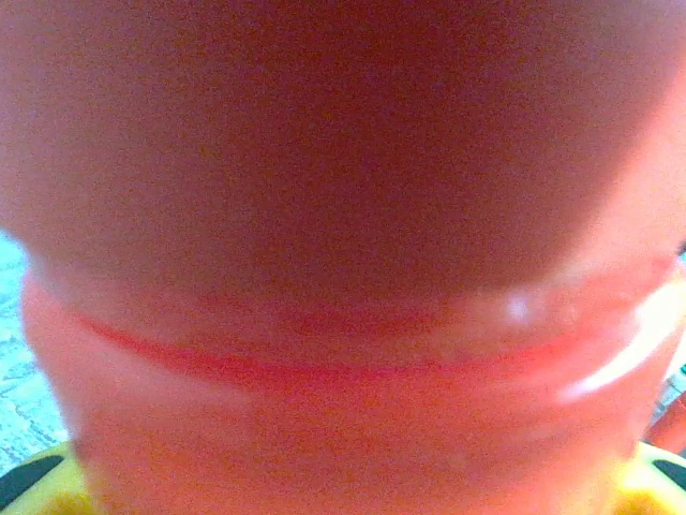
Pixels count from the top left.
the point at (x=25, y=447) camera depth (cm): 36.2
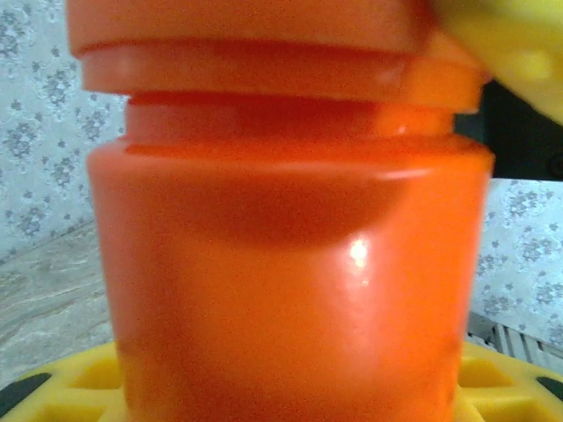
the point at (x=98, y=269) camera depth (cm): 51.5
